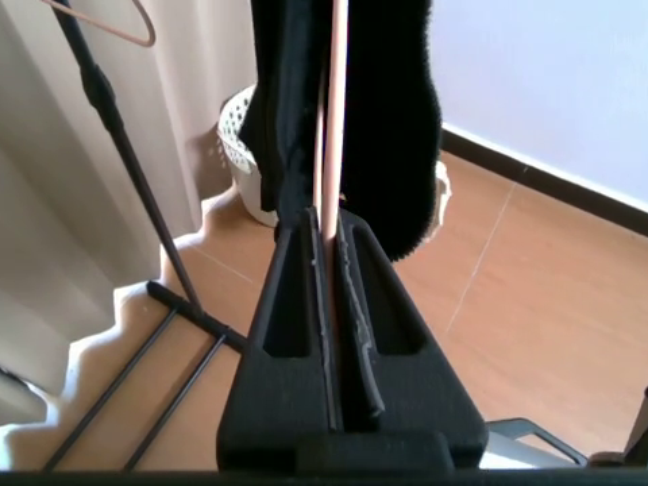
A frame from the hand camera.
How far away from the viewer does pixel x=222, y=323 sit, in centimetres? Close to 124.8 centimetres.
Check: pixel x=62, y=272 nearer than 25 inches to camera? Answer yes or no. no
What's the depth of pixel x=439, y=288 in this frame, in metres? It's about 1.349 metres away.
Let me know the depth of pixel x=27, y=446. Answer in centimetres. Maybe 106.8 centimetres.
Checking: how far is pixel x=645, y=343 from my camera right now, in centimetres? Estimated at 129.0 centimetres.
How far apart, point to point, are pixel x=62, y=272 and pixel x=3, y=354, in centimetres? My estimate is 21.4 centimetres.
